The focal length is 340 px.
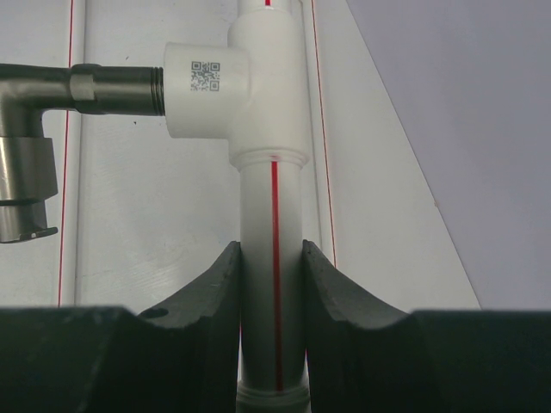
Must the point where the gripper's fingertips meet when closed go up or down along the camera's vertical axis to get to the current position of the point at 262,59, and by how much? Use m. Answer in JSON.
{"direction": "up", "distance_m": 0.068}

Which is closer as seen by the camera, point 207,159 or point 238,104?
point 238,104

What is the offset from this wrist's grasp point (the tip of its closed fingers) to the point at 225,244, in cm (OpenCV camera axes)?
(-7.2, 3.2, 34.7)

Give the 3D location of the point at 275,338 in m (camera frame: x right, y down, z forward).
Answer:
(0.000, 0.041, 0.105)

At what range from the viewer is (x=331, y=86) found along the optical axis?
59.6cm

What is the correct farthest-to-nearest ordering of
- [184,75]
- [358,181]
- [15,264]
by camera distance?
[358,181], [15,264], [184,75]

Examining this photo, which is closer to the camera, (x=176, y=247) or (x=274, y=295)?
(x=274, y=295)

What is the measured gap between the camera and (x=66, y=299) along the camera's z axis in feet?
1.382

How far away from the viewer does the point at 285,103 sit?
0.109 metres

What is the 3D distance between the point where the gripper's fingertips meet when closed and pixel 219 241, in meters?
0.354

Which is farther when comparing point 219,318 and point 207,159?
point 207,159

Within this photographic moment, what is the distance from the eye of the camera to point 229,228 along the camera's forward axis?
0.501 m

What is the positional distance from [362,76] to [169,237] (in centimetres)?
46.1

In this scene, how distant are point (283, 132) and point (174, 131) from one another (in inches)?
1.43

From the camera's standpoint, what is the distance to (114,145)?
46.8 cm

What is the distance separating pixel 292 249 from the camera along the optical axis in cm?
11.2

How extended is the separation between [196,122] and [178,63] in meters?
0.018

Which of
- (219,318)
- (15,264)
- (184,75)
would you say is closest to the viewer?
(219,318)

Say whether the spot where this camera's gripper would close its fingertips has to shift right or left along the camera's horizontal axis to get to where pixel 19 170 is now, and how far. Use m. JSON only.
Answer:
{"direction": "left", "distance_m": 0.084}

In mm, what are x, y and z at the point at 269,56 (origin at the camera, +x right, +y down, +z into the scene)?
(-1, -52, 109)

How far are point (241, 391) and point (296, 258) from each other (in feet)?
0.153

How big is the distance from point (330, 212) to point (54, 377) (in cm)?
53.6

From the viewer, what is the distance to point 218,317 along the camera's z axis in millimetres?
73

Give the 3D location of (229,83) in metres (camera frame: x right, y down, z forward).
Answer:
(-0.014, -0.040, 0.102)

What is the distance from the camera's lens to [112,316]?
34mm

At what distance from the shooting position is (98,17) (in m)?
0.489

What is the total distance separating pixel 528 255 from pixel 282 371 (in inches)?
21.75
